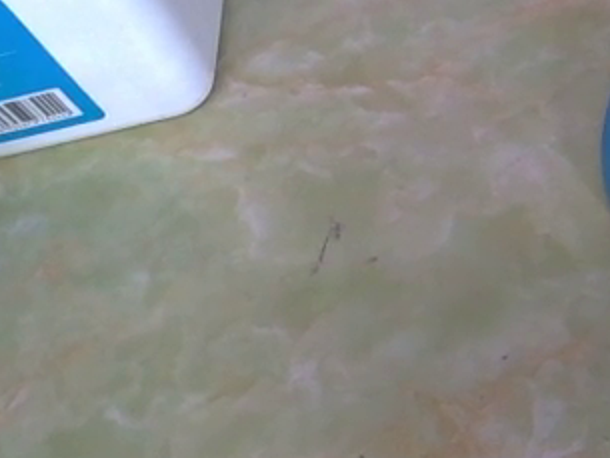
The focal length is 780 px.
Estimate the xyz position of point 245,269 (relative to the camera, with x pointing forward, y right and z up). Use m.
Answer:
(0.338, -0.025, -0.017)

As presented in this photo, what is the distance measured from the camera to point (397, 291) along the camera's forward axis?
30.5 cm

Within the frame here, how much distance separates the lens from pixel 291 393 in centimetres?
29.8

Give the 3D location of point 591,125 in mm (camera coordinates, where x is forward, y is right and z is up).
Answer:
(314, 118, 43)

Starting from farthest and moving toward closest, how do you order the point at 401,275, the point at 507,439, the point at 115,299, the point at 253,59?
the point at 253,59 > the point at 115,299 > the point at 401,275 > the point at 507,439

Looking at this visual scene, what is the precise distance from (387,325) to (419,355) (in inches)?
0.73

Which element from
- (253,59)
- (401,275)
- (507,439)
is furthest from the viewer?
(253,59)

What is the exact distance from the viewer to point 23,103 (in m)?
0.39

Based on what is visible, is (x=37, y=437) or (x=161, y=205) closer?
(x=37, y=437)

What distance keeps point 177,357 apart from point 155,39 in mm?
137

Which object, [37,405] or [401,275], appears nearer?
[401,275]

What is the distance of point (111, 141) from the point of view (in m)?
0.41

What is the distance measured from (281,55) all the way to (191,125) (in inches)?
2.23

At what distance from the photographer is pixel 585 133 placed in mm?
313

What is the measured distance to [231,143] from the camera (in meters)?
0.38

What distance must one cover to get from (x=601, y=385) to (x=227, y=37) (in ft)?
0.88

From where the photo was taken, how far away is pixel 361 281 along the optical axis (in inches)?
12.36

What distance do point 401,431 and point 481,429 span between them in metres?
0.03

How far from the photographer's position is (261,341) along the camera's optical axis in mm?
316

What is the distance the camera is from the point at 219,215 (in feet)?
1.18

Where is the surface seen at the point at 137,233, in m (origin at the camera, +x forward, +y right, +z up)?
(0.371, -0.075, -0.003)

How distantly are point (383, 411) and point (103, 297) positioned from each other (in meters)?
0.14

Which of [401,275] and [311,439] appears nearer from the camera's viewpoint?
[311,439]
